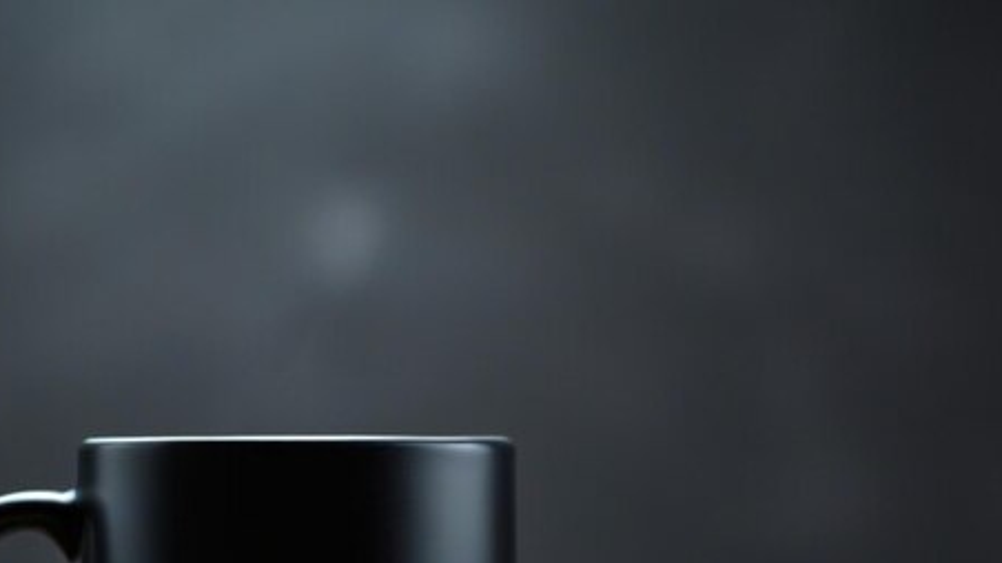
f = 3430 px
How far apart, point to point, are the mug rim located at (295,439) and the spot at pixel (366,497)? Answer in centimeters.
1.9 centimeters.
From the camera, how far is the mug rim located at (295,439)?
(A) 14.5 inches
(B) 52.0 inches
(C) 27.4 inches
C
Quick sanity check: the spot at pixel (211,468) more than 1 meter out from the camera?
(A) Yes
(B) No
B
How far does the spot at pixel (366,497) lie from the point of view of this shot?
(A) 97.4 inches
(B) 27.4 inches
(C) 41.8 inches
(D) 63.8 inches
B
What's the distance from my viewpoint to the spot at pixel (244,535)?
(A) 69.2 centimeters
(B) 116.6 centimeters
A
